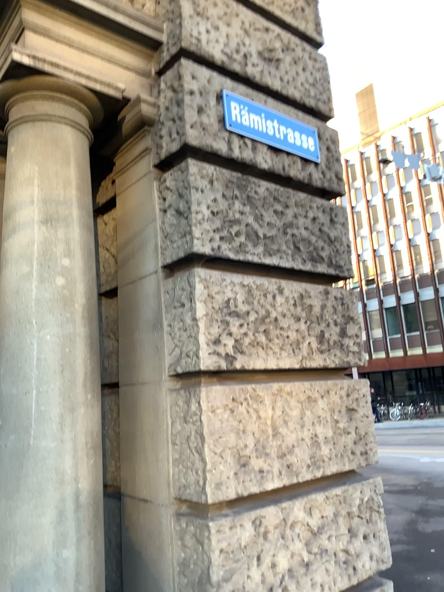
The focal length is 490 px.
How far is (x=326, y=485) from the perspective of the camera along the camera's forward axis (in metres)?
2.38

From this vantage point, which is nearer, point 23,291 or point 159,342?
point 23,291

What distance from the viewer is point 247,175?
244cm

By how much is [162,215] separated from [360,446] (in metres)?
1.57

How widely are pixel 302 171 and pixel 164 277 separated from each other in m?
1.02

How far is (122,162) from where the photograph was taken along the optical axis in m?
2.60

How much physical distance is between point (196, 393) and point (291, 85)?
185 centimetres

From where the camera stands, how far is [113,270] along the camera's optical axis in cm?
257

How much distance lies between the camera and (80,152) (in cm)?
217

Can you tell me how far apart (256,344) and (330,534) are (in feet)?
3.12

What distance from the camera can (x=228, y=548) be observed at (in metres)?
1.92

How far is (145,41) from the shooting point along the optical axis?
2.47 metres

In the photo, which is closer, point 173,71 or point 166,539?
point 166,539

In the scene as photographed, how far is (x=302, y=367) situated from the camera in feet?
7.97

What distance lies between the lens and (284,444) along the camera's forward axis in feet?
7.25

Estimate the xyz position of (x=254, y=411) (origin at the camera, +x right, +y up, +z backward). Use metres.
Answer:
(0.15, -0.53, -2.14)

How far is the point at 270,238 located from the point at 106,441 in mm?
1320

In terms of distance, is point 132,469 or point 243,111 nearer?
point 132,469

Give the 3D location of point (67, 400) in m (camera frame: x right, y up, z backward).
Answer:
(-0.59, -0.42, -1.88)

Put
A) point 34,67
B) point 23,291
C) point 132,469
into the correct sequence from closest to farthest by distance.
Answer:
point 23,291, point 34,67, point 132,469

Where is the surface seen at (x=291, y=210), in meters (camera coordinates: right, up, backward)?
(0.37, 0.42, -2.58)

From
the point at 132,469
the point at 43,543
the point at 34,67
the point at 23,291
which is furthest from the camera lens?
the point at 132,469

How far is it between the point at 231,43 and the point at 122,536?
2559 millimetres
